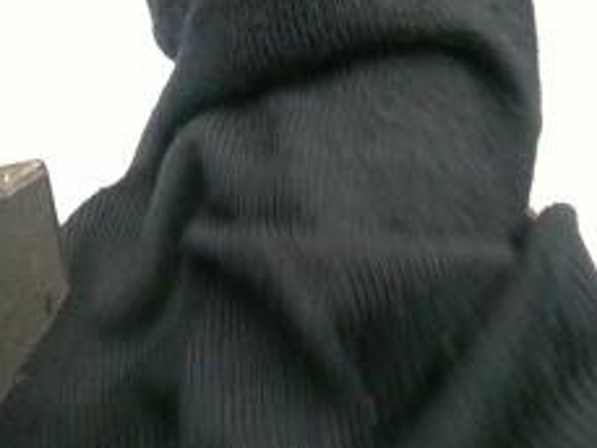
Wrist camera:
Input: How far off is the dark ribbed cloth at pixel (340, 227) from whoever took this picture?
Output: I'd say 0.118 m.
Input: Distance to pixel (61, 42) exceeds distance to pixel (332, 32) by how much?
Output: It's 0.158 m deeper.
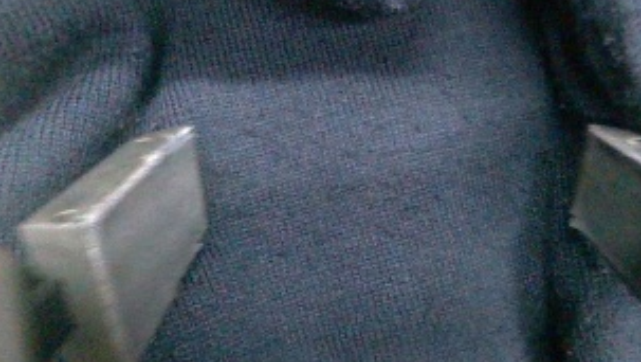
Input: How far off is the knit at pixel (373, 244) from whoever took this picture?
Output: I'd say 0.112 m.
